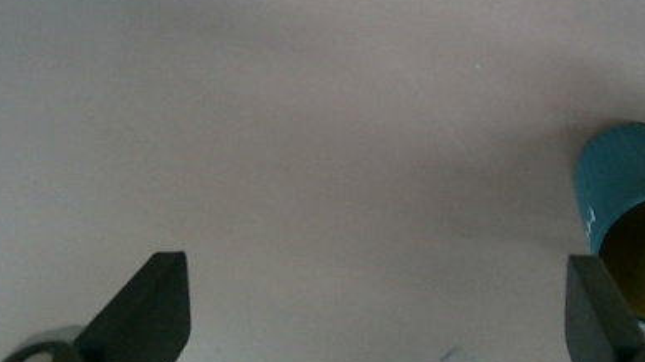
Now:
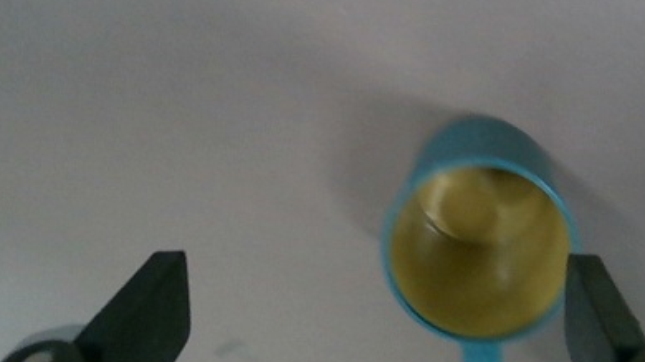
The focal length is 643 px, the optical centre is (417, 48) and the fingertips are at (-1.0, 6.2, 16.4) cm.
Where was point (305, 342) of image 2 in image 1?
[514, 336]
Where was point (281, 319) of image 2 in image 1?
[490, 322]
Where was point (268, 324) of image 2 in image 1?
[479, 329]
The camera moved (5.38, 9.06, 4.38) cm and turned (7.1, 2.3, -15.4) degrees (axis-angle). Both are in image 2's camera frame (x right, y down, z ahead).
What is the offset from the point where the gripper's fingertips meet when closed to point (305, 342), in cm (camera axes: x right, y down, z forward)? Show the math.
In image 1: (514, 336)
Lens distortion: small
Without the rotation = (514, 336) rotated by (-7.1, -2.3, 15.4) degrees = (398, 449)
Shift in y = 449 - 342 = 107 px
Pixels from centre = 449 - 48 = 401 px
Depth = (focal length · move down - pixels from centre · move ahead) / shift = (643 · 9.06 - 401 · 4.38) / 107 = (5825.58 - 1756.38) / 107 = 4069.2 / 107 = 38.0 cm
Right of the camera = (x - centre x) · depth / focal length = (305 - 417) · 38.0 / 643 = -6.6 cm
Down from the camera = (y - centre y) · depth / focal length = (342 - 48) · 38.0 / 643 = 17.4 cm
From the fingertips = (right, down, depth) - fingertips = (-6.6, 17.4, 38.0) - (-1.0, 6.2, 16.4) = (-5.6, 11.2, 21.6) cm
Between the fingers? no
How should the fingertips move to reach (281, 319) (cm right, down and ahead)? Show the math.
In image 1: (490, 322)
Lens distortion: small
Without the rotation = (490, 322) rotated by (-7.1, -2.3, 15.4) degrees = (377, 427)
Shift in y = 427 - 319 = 108 px
Pixels from centre = 427 - 48 = 379 px
Depth = (focal length · move down - pixels from centre · move ahead) / shift = (643 · 9.06 - 379 · 4.38) / 108 = (5825.58 - 1660.02) / 108 = 4165.56 / 108 = 38.6 cm
Right of the camera = (x - centre x) · depth / focal length = (281 - 417) · 38.6 / 643 = -8.2 cm
Down from the camera = (y - centre y) · depth / focal length = (319 - 48) · 38.6 / 643 = 16.3 cm
From the fingertips = (right, down, depth) - fingertips = (-8.2, 16.3, 38.6) - (-1.0, 6.2, 16.4) = (-7.2, 10.1, 22.2) cm
Between the fingers? no
